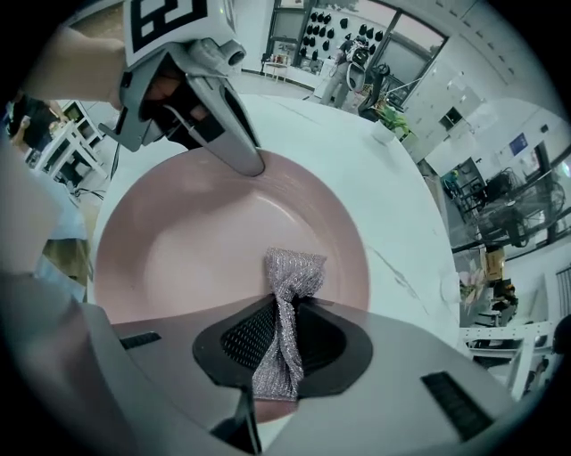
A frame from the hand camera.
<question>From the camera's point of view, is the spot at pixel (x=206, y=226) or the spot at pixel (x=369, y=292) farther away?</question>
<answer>spot at pixel (x=206, y=226)</answer>
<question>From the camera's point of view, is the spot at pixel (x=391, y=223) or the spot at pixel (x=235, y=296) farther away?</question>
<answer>spot at pixel (x=391, y=223)</answer>
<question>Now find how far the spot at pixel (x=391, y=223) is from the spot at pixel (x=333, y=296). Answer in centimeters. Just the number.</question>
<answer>15</answer>
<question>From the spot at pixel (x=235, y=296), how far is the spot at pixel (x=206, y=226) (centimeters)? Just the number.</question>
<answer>7</answer>
